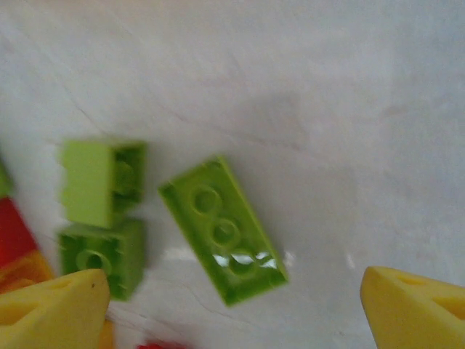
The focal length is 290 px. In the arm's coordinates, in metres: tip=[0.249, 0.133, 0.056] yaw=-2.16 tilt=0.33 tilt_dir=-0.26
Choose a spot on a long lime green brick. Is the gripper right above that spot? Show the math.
Long lime green brick: pixel (224, 229)
Going straight down, the gripper lands at: (241, 243)
Offset right in the image ~ -0.008 m
Offset up in the image ~ 0.007 m
Image right, in the arm's axes = (cos(yaw), sin(yaw)) = (cos(-2.16), sin(-2.16)) = (-0.556, -0.831)
Image up, in the arm's axes = (-sin(yaw), cos(yaw)) = (0.831, -0.556)
Move = offset right * image right + offset up * image up = -0.008 * (-0.556, -0.831) + 0.007 * (0.831, -0.556) = (0.010, 0.003) m
New position = tip + move = (0.249, 0.133) + (0.010, 0.003) = (0.259, 0.136) m
Distance to move = sqrt(0.010**2 + 0.003**2) = 0.010 m
Lined up (within 0.02 m)? 0.010 < 0.02, so yes
